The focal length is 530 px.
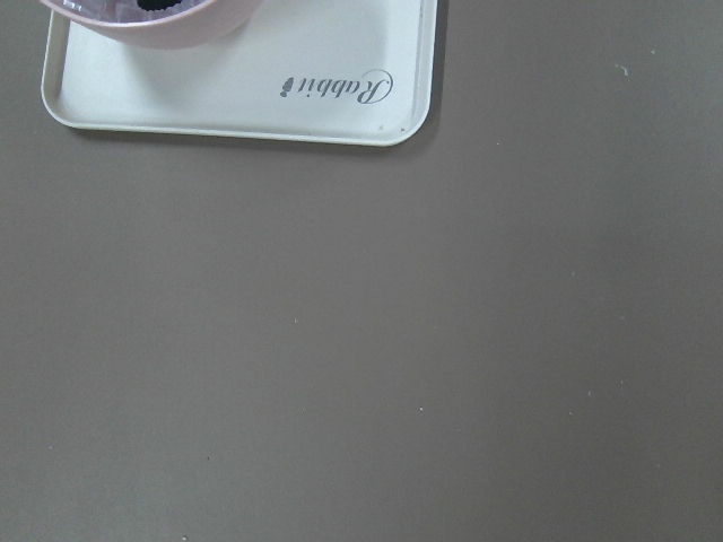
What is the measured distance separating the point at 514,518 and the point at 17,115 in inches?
19.58

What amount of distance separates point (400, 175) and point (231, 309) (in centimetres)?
16.6

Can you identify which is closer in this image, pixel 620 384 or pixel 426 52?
pixel 620 384

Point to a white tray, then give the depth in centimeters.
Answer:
(237, 102), 41.0 centimeters

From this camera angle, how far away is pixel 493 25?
0.407 meters

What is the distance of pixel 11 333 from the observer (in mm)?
412

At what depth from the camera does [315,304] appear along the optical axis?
0.399m

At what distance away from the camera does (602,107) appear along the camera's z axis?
39.7cm

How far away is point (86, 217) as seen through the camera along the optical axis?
0.415 metres

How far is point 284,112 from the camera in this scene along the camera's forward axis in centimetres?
40.7

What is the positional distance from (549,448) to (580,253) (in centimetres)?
14.5

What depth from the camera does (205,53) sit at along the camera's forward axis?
414 mm

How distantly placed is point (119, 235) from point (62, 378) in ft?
0.392

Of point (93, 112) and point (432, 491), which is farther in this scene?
point (93, 112)

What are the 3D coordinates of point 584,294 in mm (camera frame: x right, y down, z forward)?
(164, 15, 387)

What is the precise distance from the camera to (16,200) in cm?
41.9

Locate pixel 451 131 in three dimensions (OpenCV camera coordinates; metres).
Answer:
(0.068, -0.109, 0.403)
